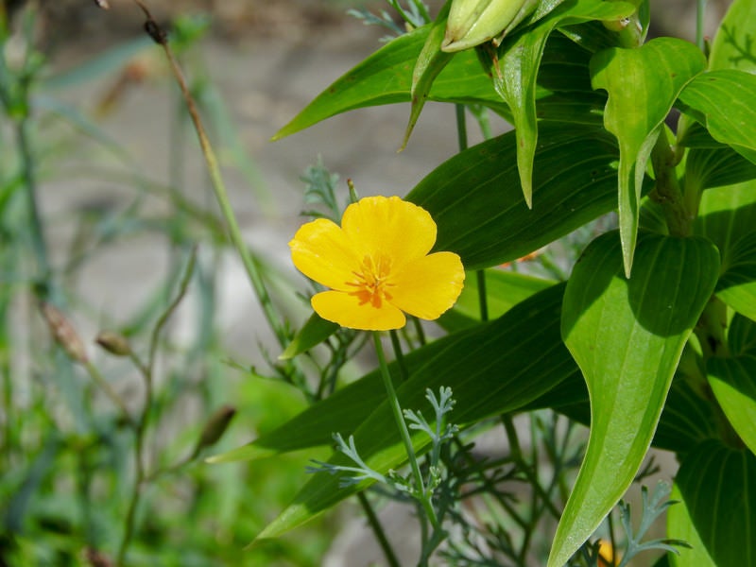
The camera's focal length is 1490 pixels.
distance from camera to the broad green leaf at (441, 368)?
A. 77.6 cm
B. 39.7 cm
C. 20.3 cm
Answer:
B.
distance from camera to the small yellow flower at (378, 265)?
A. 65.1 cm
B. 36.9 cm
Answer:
B.
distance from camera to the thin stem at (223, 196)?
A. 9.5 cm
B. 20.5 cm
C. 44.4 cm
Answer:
C.
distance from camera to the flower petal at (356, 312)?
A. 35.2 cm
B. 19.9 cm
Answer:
A.
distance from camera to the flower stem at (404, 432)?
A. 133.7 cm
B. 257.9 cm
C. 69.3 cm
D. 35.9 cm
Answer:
D.
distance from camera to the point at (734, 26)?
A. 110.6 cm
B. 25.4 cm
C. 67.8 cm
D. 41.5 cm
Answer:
D.
